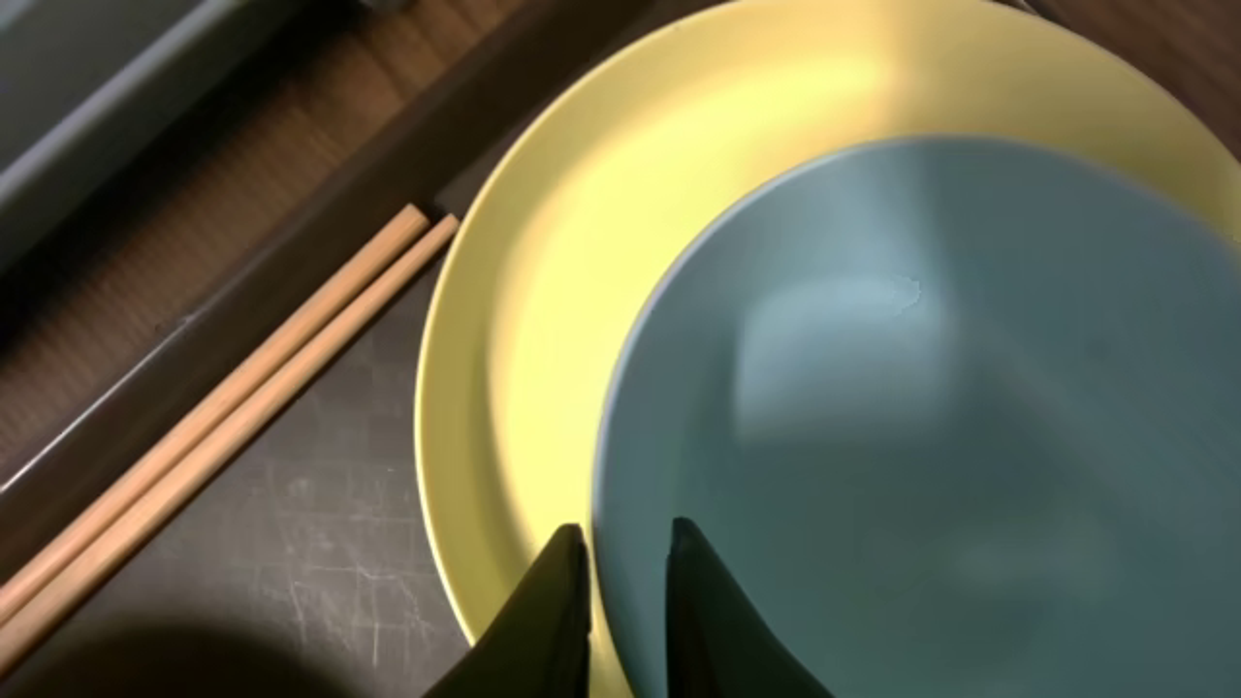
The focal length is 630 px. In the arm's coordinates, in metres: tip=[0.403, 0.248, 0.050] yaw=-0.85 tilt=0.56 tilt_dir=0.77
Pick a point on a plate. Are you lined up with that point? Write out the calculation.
Plate: at (772, 80)
Spot straight below the gripper: (622, 521)
Gap right in the picture ≈ 0.034 m
Gap up in the picture ≈ 0.103 m
Picture right, in the arm's axes = (cos(yaw), sin(yaw)) = (cos(-0.85), sin(-0.85)) = (0.660, -0.751)
Picture up, in the arm's axes = (-sin(yaw), cos(yaw)) = (0.751, 0.660)
Move = gap right × picture right + gap up × picture up = 0.034 × (0.660, -0.751) + 0.103 × (0.751, 0.660) = (0.100, 0.042) m
Target = tip + move = (0.403, 0.248) + (0.100, 0.042) = (0.503, 0.290) m
Distance to move = √(0.100² + 0.042²) = 0.108 m
Lined up (within 0.02 m)? 0.108 ≥ 0.02, so no
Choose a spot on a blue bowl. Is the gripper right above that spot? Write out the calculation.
Blue bowl: at (923, 404)
Spot straight below the gripper: (622, 521)
Gap right in the picture ≈ 0.063 m
Gap up in the picture ≈ 0.027 m
Picture right, in the arm's axes = (cos(yaw), sin(yaw)) = (cos(-0.85), sin(-0.85)) = (0.660, -0.751)
Picture up, in the arm's axes = (-sin(yaw), cos(yaw)) = (0.751, 0.660)
Move = gap right × picture right + gap up × picture up = 0.063 × (0.660, -0.751) + 0.027 × (0.751, 0.660) = (0.062, -0.029) m
Target = tip + move = (0.403, 0.248) + (0.062, -0.029) = (0.465, 0.219) m
Distance to move = √(0.062² + (-0.029)²) = 0.068 m
Lined up (within 0.02 m)? 0.068 ≥ 0.02, so no
